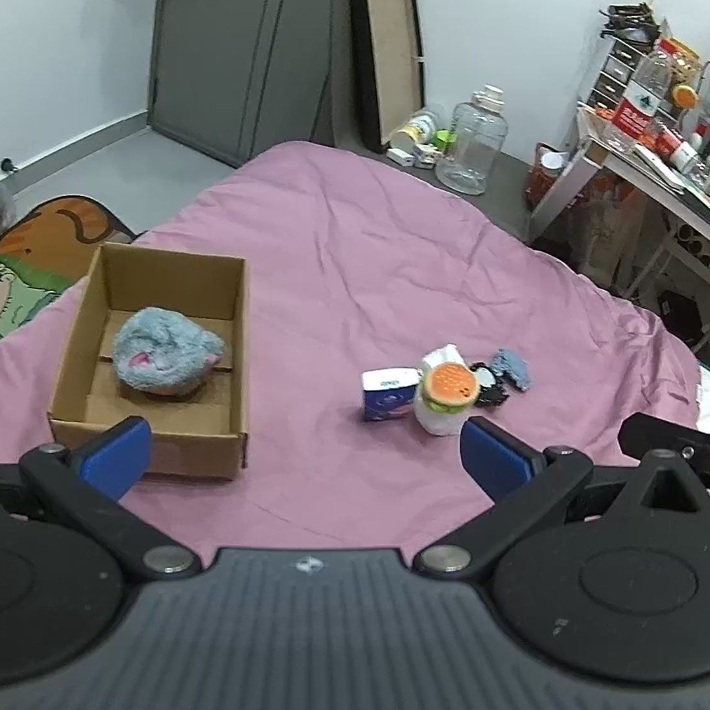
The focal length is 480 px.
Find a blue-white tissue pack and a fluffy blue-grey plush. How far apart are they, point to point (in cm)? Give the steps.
Blue-white tissue pack: pixel (390, 394), depth ≈ 42.5 cm
Fluffy blue-grey plush: pixel (167, 357), depth ≈ 40.6 cm
Gap in the image plane ≈ 20.3 cm
Depth gap = 42.5 − 40.6 = 1.9 cm
Total distance = √(gap in the image plane² + depth gap²) = √(20.3² + 1.9²) = 20.4 cm
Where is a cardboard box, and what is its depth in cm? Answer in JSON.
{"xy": [76, 366], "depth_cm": 37.5}
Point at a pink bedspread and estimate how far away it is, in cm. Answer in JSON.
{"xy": [344, 264], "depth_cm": 62.2}
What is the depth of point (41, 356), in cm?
42.9
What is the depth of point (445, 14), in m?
1.01
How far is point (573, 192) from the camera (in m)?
0.76
